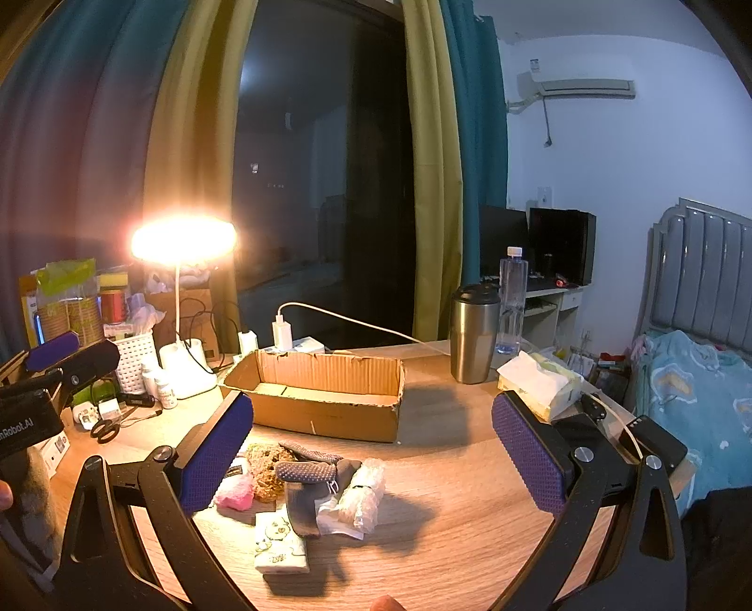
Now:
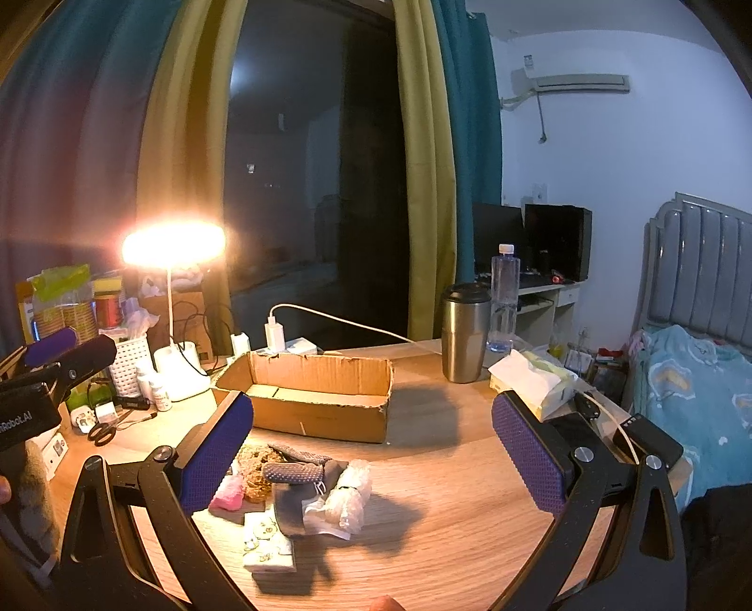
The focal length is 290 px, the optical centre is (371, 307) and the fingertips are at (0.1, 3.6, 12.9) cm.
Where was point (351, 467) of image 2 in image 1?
[365, 467]
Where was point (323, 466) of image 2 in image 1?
[335, 466]
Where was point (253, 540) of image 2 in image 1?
[265, 541]
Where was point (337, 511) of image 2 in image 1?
[351, 510]
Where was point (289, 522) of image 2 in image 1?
[303, 522]
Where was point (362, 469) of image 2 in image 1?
[376, 468]
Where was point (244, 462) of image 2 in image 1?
[254, 461]
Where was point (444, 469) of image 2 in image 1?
[456, 468]
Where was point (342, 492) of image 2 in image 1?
[356, 492]
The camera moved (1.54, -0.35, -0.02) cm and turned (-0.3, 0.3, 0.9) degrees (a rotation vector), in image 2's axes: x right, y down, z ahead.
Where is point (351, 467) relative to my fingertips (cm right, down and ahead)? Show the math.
Same point in image 1: (365, 467)
Lens distortion: too large to triangulate
Estimated depth ≈ 26.2 cm
Right of the camera ≈ -2.1 cm
Down from the camera ≈ 16.3 cm
From the fingertips = (right, down, depth) − fingertips = (-2.1, 16.3, 26.2) − (0.1, 3.6, 12.9) = (-2.2, 12.7, 13.3) cm
Would closing now pinch that exact spot? no
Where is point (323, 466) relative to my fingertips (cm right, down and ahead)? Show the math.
Same point in image 1: (335, 466)
Lens distortion: too large to triangulate
Estimated depth ≈ 28.3 cm
Right of the camera ≈ -5.4 cm
Down from the camera ≈ 17.7 cm
From the fingertips = (right, down, depth) − fingertips = (-5.4, 17.7, 28.3) − (0.1, 3.6, 12.9) = (-5.5, 14.1, 15.4) cm
Would closing now pinch that exact spot? no
